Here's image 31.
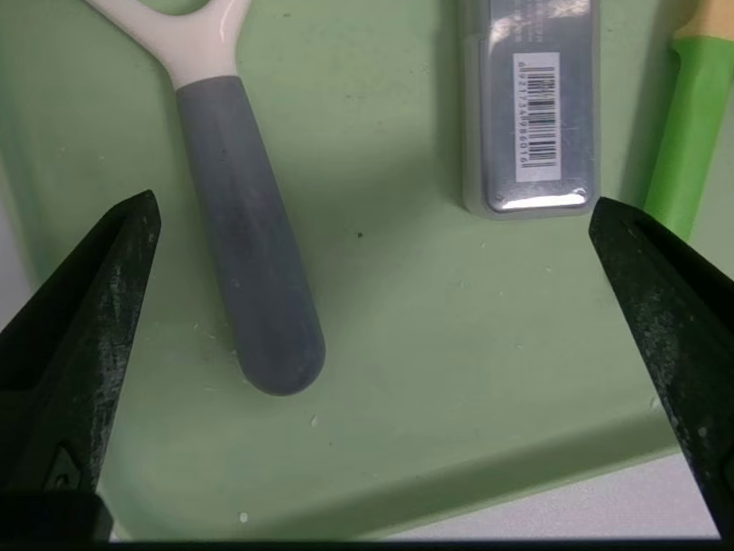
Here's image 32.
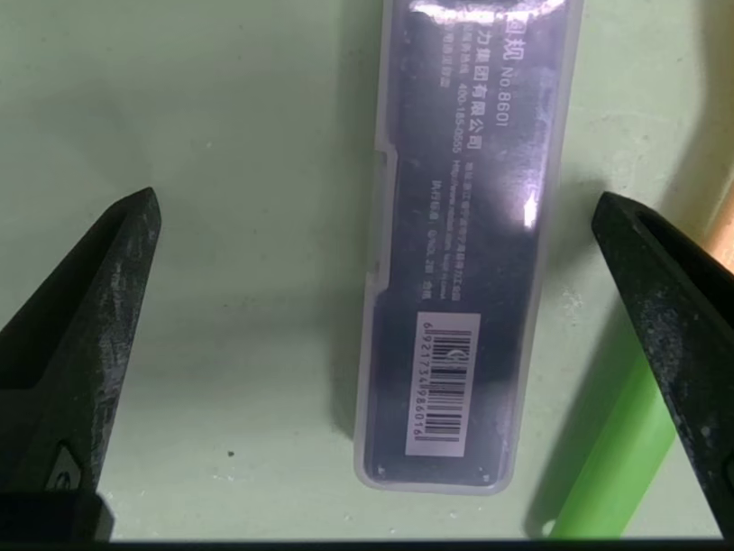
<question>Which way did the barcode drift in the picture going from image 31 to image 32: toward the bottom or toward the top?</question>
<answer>Toward the bottom</answer>
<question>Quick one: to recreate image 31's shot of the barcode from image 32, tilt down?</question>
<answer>Yes</answer>
